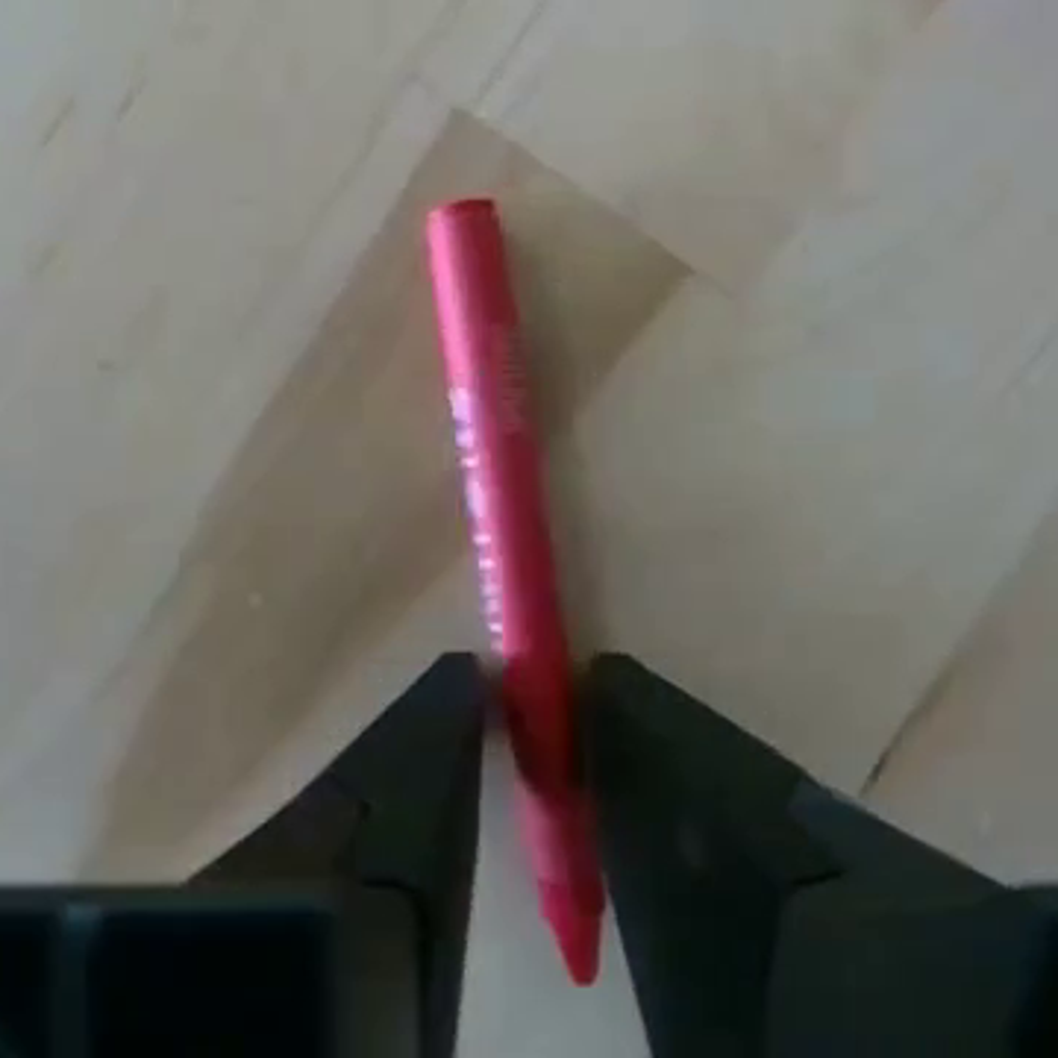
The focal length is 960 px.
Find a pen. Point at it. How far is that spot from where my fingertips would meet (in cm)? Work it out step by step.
Where the fingertips would meet: at (550, 703), depth ≈ 11.0 cm
Pen: at (477, 324), depth ≈ 9.5 cm
Forward = object depth − fingertip depth = 9.5 − 11.0 = -1.5 cm
Right of the fingertips ≈ -0.9 cm
Down from the fingertips ≈ -4.0 cm
Distance = √(forward² + right² + down²) = √((-1.5)² + (-0.9)² + (-4.0)²) = 4.4 cm
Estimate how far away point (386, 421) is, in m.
0.102
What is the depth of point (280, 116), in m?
0.098
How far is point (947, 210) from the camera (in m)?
0.102
